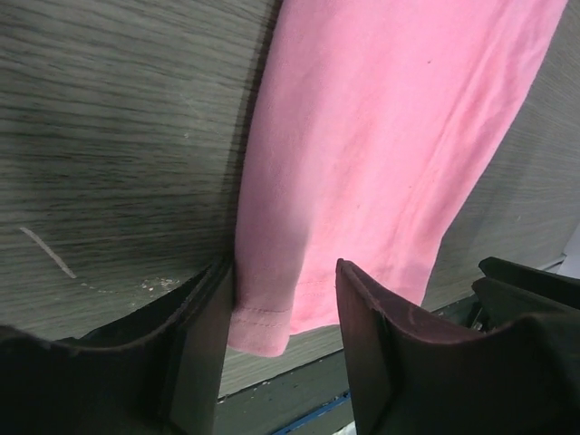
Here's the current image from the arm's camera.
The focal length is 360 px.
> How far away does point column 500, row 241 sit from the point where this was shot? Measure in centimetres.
38 cm
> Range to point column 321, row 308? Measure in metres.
0.19 m
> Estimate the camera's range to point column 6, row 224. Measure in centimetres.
9 cm
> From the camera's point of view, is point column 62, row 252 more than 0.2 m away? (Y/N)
N
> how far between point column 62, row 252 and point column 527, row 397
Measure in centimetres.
12 cm
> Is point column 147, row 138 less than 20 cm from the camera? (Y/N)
Y
